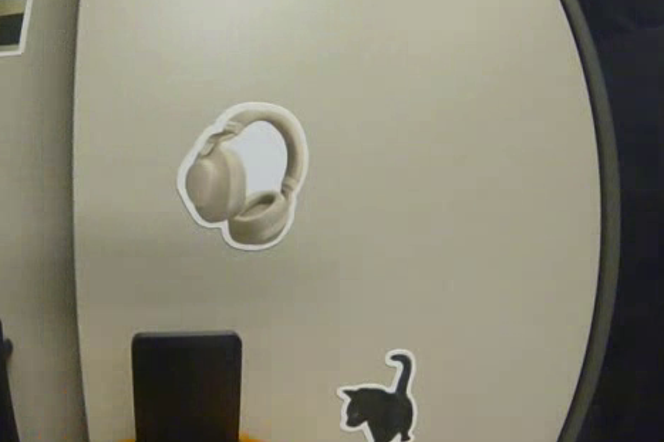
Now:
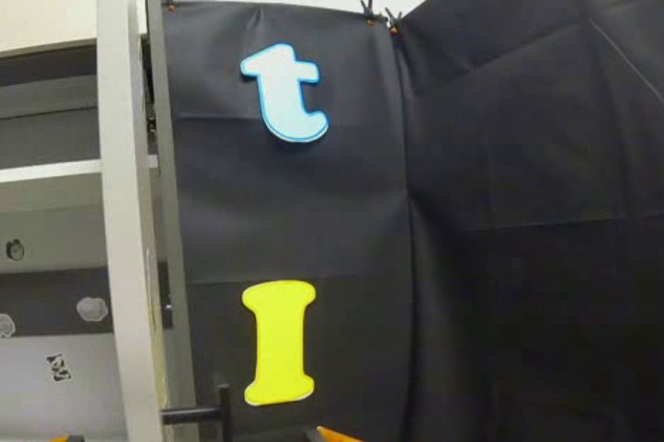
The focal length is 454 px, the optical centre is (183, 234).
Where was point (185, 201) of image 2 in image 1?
hidden
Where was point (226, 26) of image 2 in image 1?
out of view
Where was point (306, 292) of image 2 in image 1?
hidden
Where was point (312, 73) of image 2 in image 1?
hidden
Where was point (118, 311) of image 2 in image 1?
moved
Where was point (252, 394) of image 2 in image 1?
hidden
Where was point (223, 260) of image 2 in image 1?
hidden
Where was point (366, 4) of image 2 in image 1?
out of view
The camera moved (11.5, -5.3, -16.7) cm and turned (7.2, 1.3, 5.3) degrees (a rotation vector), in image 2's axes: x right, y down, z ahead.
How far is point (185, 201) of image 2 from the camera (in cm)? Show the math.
Match in image 1: hidden, so can't triangulate
Depth ≈ 91.2 cm
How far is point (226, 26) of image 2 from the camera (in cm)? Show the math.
Match in image 1: out of view, so can't triangulate
Depth ≈ 97.3 cm
